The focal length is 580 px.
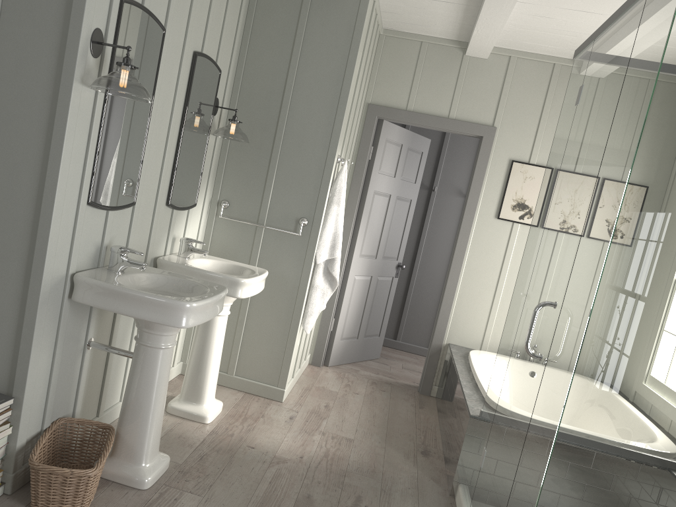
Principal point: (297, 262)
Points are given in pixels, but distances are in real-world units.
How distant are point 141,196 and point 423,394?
9.73ft

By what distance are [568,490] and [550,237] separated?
1061mm

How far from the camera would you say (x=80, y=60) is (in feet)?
6.99

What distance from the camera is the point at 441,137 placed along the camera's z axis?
230 inches

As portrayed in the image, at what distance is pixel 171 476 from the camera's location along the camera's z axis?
2.73m

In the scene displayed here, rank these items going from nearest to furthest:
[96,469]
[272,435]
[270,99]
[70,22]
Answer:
[70,22]
[96,469]
[272,435]
[270,99]

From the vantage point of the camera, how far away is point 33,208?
2211 mm

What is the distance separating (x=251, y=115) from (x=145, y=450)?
7.23 feet

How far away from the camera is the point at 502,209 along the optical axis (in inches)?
178

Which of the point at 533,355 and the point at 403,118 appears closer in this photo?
the point at 533,355

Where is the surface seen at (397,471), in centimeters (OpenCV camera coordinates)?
(56, 117, 327)

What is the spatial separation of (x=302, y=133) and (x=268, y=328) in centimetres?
131

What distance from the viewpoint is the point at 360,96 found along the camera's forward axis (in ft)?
14.3

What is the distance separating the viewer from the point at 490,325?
15.2ft

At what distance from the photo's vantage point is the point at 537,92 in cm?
442

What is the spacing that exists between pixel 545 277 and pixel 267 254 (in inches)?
75.3

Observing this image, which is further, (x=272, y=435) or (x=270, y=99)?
(x=270, y=99)

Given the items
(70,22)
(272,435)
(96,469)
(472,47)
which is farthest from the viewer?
(472,47)

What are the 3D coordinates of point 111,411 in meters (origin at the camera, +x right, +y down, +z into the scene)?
(-0.98, 0.79, 3.09)

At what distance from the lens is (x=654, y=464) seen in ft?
5.87

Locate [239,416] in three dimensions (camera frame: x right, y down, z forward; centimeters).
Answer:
(-35, 94, 356)

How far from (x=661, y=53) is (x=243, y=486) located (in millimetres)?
2386
